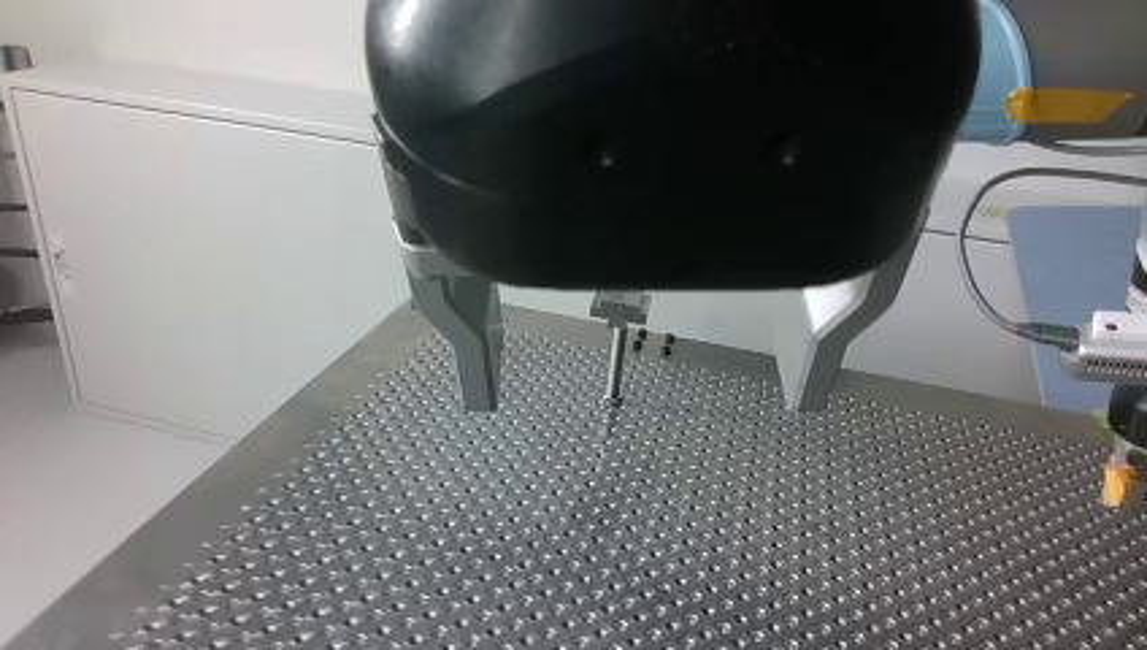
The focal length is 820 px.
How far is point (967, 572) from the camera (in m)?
0.569
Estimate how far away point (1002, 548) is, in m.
0.598
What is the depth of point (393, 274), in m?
1.468
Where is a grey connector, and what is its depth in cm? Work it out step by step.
Location: (1110, 358)
Edges: (1103, 312), (1103, 380)
Apparent size = 380 − 312 = 68 px
Physical size ≈ 3.5 cm
Depth = focal length × physical size / apparent size = 820 × 3.5 / 68 = 42.2 cm
